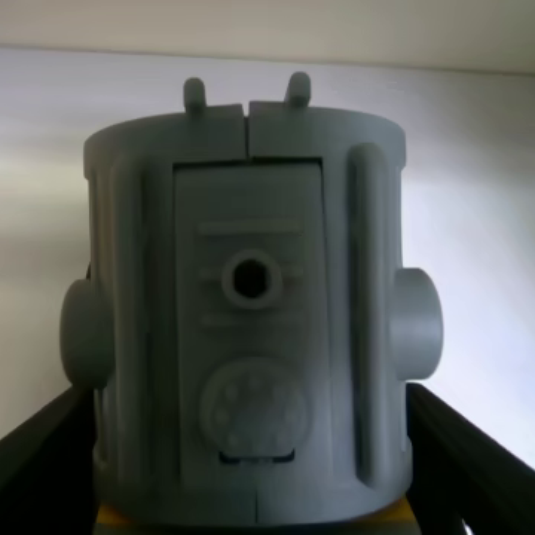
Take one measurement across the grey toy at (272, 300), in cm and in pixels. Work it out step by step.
True size ≈ 5.5 cm
Edges: (62, 312), (434, 291)
Size in the image = √((434 − 62)² + (312 − 291)²) = 373 px
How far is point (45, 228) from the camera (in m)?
0.159
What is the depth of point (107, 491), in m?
0.066
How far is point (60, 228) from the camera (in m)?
0.159
